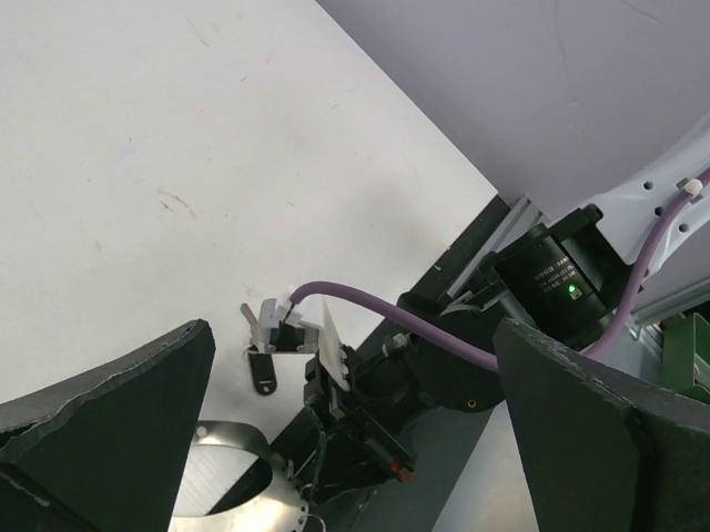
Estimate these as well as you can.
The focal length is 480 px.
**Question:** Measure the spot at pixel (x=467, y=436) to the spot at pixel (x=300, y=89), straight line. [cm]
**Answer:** 50.2

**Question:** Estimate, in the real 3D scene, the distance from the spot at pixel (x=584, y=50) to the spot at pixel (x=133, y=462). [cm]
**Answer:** 78.9

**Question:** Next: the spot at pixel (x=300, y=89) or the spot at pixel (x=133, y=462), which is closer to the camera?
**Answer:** spot at pixel (x=133, y=462)

